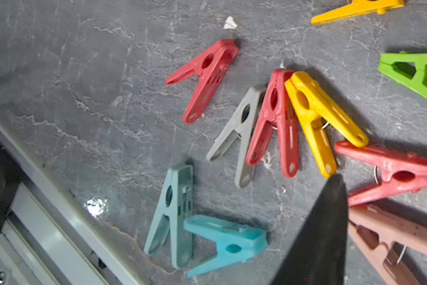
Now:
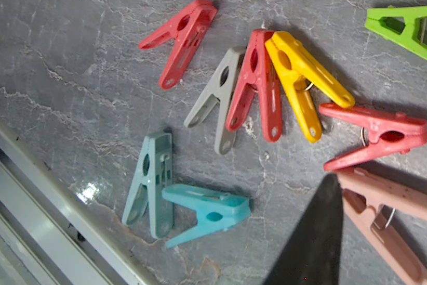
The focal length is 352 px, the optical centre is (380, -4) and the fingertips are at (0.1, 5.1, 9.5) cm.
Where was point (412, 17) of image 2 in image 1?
[422, 63]
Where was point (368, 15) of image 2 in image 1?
[381, 59]
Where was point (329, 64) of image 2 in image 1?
[344, 103]
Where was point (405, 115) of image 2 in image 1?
[416, 155]
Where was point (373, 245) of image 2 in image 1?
[384, 280]
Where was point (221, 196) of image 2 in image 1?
[240, 228]
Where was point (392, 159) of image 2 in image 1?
[404, 197]
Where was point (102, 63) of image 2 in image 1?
[128, 95]
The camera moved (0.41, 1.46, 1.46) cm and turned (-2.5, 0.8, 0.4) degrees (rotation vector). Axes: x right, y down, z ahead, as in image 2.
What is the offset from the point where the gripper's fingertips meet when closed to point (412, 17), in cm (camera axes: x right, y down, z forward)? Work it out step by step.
Match in image 1: (422, 63)
Lens distortion: small, but non-square pixels can throw off triangulation
Estimated depth ≈ 16.6 cm
Right of the camera = (x - centre x) · depth / focal length = (412 - 380) · 16.6 / 352 = 1.5 cm
Down from the camera = (y - centre y) · depth / focal length = (17 - (-4)) · 16.6 / 352 = 1.0 cm
Offset = (right, down, depth) - fingertips = (1.5, 1.0, 16.6) - (0.1, 5.1, 9.5) = (1.4, -4.1, 7.1) cm
Would closing now pinch that exact spot? no
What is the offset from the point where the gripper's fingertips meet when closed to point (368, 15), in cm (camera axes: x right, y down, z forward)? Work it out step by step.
Match in image 1: (381, 59)
Lens distortion: small, but non-square pixels can throw off triangulation
Estimated depth ≈ 17.6 cm
Right of the camera = (x - centre x) · depth / focal length = (368 - 380) · 17.6 / 352 = -0.6 cm
Down from the camera = (y - centre y) · depth / focal length = (15 - (-4)) · 17.6 / 352 = 1.0 cm
Offset = (right, down, depth) - fingertips = (-0.6, 1.0, 17.6) - (0.1, 5.1, 9.5) = (-0.7, -4.1, 8.1) cm
Would closing now pinch that exact spot? no
